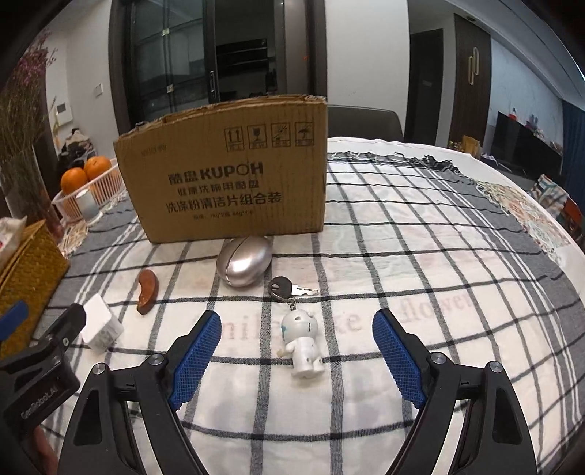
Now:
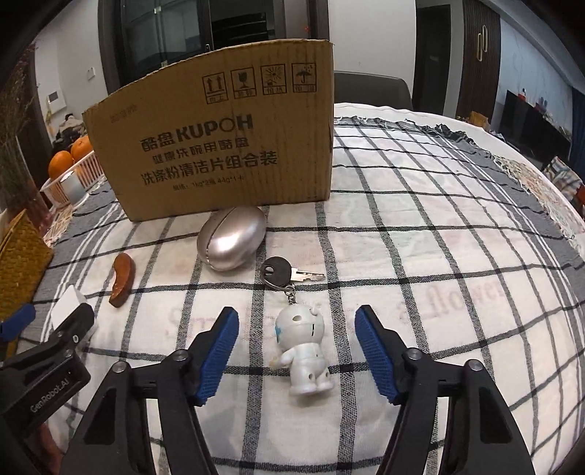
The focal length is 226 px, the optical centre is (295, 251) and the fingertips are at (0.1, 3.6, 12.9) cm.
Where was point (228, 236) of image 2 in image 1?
[243, 259]
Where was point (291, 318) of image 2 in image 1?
[293, 318]
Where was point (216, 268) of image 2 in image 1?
[233, 284]
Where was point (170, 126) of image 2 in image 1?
[195, 166]
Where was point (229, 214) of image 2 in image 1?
[243, 242]
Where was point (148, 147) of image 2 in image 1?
[175, 181]
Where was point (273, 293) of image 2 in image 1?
[278, 304]
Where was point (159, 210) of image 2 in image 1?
[179, 235]
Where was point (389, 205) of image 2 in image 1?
[373, 235]
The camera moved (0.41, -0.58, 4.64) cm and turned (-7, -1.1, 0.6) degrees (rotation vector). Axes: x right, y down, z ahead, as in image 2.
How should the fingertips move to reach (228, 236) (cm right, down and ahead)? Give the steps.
In image 1: (243, 259)
Lens distortion: too large to triangulate
Depth ≈ 15.3 cm
Right of the camera ≈ -4.7 cm
Down from the camera ≈ -1.1 cm
From the fingertips = (right, down, depth) − fingertips = (-4.7, -1.1, 15.3) − (0.1, 3.6, 12.9) = (-4.8, -4.7, 2.4) cm
Is that point where the fingertips would close? no
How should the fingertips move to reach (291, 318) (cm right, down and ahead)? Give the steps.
In image 1: (293, 318)
Lens distortion: small
Corrected for the turn = (293, 318) rotated by (7, 1.1, -0.6) degrees = (298, 289)
Parallax in y = 289 − 318 = -29 px
Pixels from centre = 289 − 251 = 38 px
Depth = (focal length × move down − pixels from centre × move ahead) / parallax = (226 × (-0.58) − 38 × 4.64) / (-29) = (-131.08 − 176.32) / (-29) = -307.4 / (-29) = 10.6 cm
Right of the camera = (x − centre x) × depth / focal length = (291 − 295) × 10.6 / 226 = -0.2 cm
Down from the camera = (y − centre y) × depth / focal length = (318 − 251) × 10.6 / 226 = 3.1 cm
From the fingertips = (right, down, depth) − fingertips = (-0.2, 3.1, 10.6) − (0.1, 3.6, 12.9) = (-0.3, -0.5, -2.3) cm
Is that point where the fingertips would close? maybe
